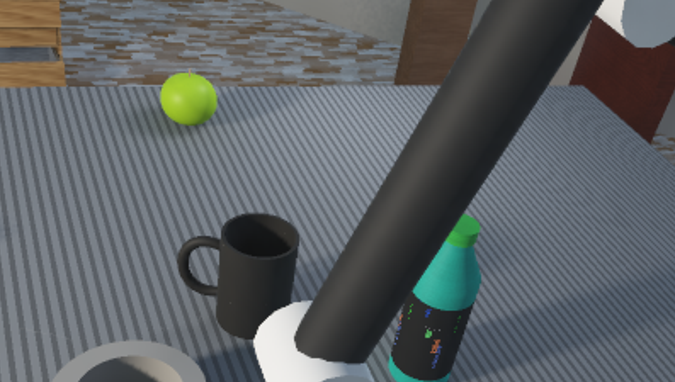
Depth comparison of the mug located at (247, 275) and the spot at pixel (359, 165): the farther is the spot at pixel (359, 165).
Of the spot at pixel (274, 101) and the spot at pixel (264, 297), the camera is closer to the spot at pixel (264, 297).
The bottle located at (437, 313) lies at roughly sixty-four centimetres from the camera.
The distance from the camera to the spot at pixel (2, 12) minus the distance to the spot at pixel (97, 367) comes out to one hundred forty-nine centimetres.
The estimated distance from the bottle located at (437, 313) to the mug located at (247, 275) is seventeen centimetres.
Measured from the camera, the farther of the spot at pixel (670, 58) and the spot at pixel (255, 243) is the spot at pixel (670, 58).
